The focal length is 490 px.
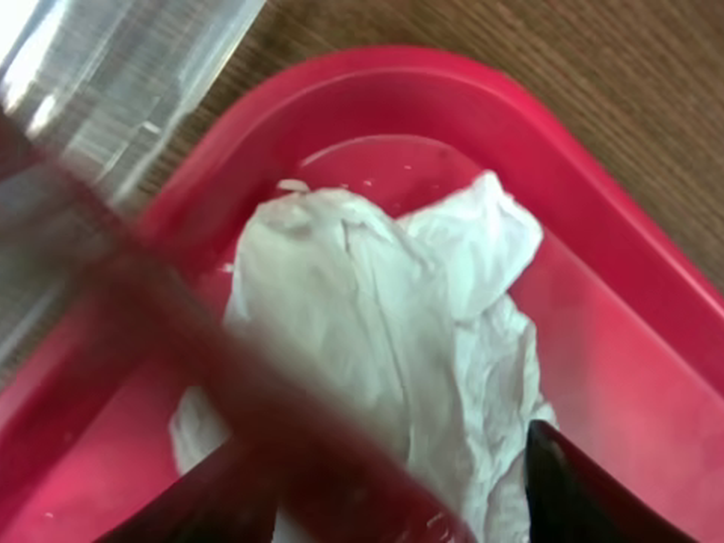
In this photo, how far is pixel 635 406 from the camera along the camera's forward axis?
0.136 metres

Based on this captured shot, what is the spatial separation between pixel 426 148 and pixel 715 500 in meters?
0.148

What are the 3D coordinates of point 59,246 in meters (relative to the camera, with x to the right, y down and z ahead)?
(-0.058, -0.005, 0.099)

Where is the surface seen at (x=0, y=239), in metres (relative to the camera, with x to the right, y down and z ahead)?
(-0.067, -0.006, 0.097)

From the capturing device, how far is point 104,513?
0.366 ft

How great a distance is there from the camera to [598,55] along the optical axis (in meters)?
0.121

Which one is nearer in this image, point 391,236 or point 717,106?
point 391,236

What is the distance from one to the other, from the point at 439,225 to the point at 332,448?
53mm

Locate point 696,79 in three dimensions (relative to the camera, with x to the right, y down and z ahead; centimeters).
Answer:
(9.3, -5.4, 12.8)

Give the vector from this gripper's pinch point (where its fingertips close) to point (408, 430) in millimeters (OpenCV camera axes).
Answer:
(2, -1, 7)

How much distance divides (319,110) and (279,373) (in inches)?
2.09

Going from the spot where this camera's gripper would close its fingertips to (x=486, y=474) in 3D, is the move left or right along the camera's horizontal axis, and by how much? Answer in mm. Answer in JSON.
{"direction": "right", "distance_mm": 20}

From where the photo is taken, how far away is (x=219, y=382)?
10.5cm

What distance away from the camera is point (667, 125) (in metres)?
0.128

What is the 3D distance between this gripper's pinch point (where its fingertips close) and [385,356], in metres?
0.018

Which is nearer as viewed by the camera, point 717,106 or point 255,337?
point 255,337

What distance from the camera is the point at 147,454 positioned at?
111mm

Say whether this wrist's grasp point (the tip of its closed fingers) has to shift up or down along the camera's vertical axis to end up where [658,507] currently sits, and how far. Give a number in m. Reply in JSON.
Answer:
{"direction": "down", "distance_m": 0.040}

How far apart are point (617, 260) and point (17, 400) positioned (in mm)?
132

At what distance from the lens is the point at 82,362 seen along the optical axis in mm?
99

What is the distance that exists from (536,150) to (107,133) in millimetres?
88

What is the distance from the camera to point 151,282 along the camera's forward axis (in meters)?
0.102

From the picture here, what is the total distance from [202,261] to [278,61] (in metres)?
0.045

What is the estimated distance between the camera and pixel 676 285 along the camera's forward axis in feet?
0.384

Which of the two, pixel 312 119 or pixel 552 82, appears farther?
pixel 552 82
